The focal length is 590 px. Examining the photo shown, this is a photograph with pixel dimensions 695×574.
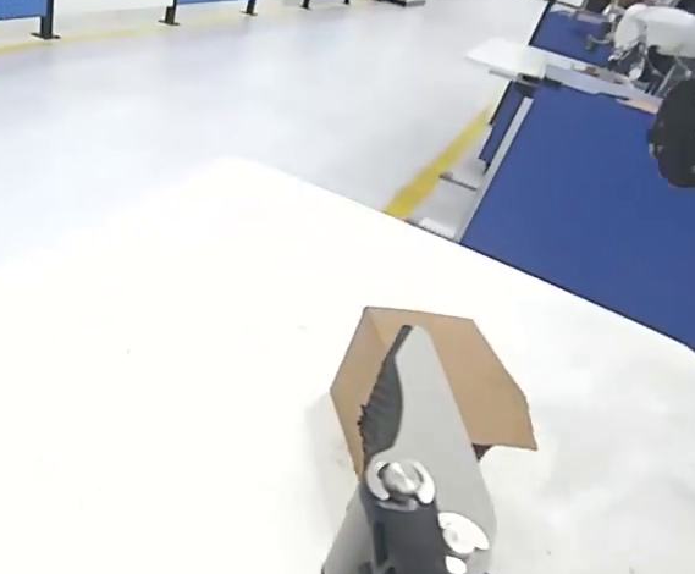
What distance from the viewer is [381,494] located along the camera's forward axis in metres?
0.091

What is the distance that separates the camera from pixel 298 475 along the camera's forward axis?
0.375 metres

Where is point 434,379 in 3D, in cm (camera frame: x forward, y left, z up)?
(11.6, -1.5, -1.7)

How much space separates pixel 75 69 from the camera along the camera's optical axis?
3028mm

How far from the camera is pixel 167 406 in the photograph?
38.0 cm

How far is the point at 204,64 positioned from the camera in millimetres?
3785

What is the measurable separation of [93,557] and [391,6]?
698.8 centimetres

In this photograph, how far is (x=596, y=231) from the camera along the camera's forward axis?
1266mm

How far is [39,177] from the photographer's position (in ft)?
6.378

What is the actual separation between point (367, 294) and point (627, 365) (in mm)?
255

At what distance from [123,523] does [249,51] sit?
14.686 feet

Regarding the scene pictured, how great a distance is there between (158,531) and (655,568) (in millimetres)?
325

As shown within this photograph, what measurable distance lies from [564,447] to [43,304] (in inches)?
16.39

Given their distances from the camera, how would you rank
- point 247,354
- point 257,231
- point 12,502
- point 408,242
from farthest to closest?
point 408,242, point 257,231, point 247,354, point 12,502

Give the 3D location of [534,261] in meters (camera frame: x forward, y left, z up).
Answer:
(1.326, -0.358, 0.047)

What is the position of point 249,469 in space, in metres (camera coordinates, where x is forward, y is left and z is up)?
(0.364, 0.058, -0.115)

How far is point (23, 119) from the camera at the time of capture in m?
2.315

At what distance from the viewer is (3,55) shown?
289.3 centimetres

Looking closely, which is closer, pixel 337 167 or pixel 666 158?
pixel 666 158

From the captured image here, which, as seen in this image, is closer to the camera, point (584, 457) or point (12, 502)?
point (12, 502)

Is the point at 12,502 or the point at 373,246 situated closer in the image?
the point at 12,502

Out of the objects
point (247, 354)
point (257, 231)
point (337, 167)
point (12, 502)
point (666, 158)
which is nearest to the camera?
point (12, 502)

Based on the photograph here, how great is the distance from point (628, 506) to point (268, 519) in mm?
273
